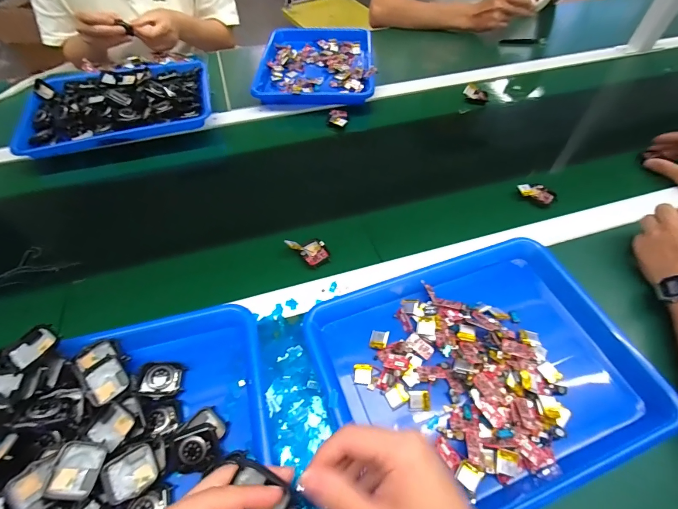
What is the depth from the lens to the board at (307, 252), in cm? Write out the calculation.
Opposite edges: (287, 239), (316, 266)
True span across the line of sight ≈ 5.5 cm
Span in the image = √((316 - 287)² + (266 - 239)²) = 40 px
Focal length ≈ 340 px
Distance from the camera = focal length × true span / span in the image = 340 × 5.5 / 40 = 46.8 cm
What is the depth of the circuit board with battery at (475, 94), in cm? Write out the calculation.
Opposite edges: (465, 87), (486, 102)
True span across the line of sight ≈ 5.4 cm
Span in the image = √((486 - 465)² + (102 - 87)²) = 26 px
Distance from the camera = focal length × true span / span in the image = 340 × 5.4 / 26 = 70.6 cm
